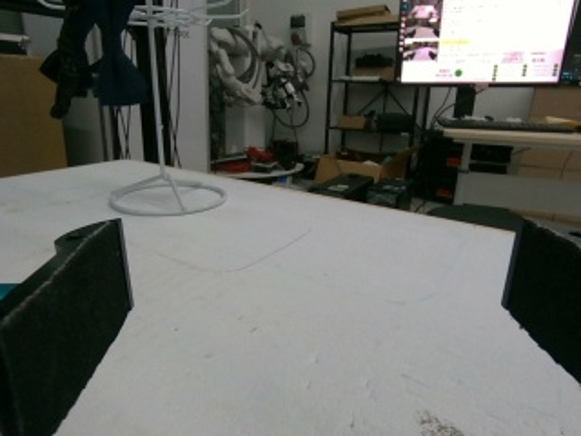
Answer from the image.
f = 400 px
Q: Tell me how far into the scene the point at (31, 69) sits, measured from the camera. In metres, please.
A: about 1.372 m
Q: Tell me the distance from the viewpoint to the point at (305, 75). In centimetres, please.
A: about 336.5 cm
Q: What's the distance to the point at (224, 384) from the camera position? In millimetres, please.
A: about 186 mm
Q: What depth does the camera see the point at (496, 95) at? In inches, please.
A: about 108.4 in
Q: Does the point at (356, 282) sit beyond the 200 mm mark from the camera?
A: yes
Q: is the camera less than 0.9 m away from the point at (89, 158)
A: no
